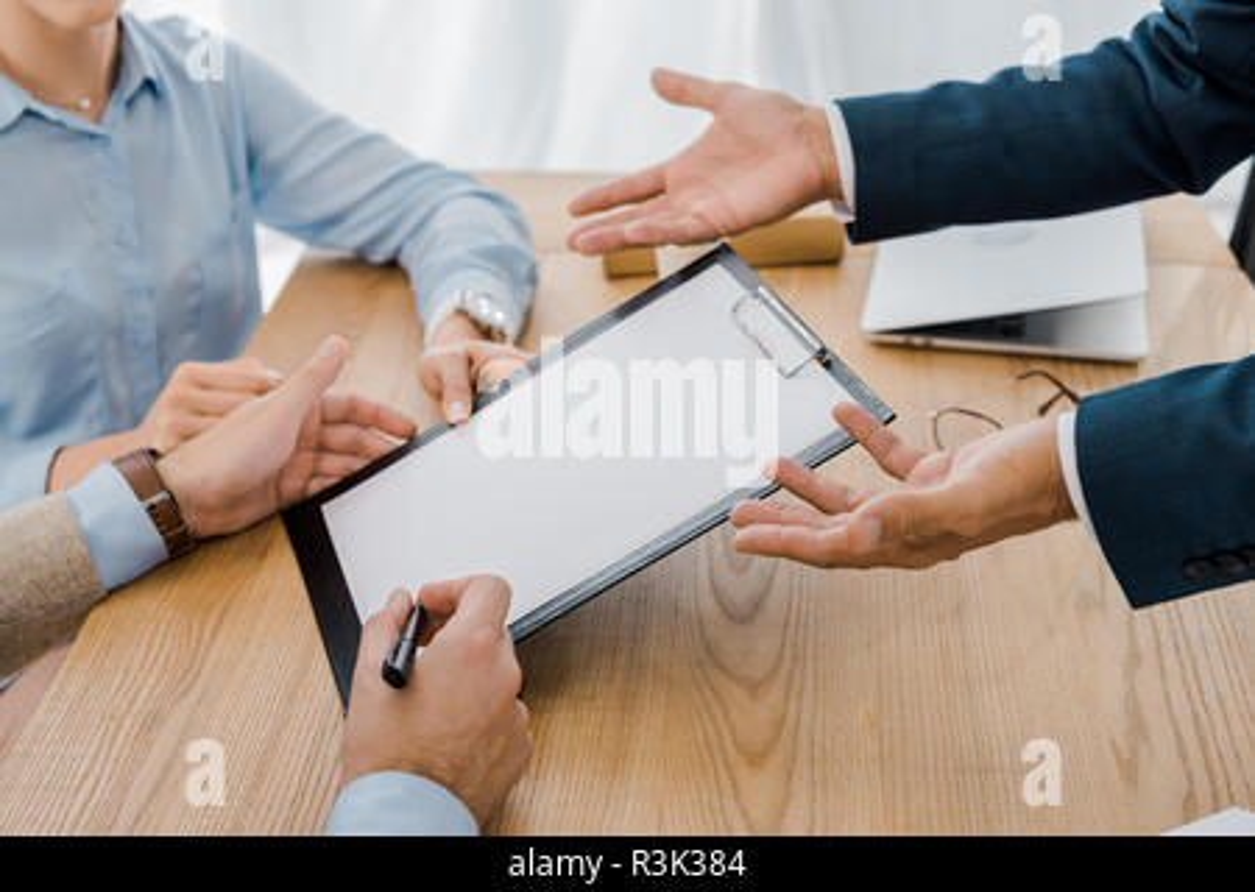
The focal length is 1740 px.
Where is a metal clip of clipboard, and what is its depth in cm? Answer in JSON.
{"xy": [776, 333], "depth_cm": 103.2}
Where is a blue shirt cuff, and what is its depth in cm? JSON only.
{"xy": [400, 809], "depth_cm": 88.8}
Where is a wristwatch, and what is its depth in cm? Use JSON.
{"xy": [157, 500], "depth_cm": 106.0}
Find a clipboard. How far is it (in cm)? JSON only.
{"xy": [578, 491], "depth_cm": 101.7}
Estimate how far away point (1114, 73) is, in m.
1.162
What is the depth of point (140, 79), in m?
1.290
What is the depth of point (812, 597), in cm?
102.6
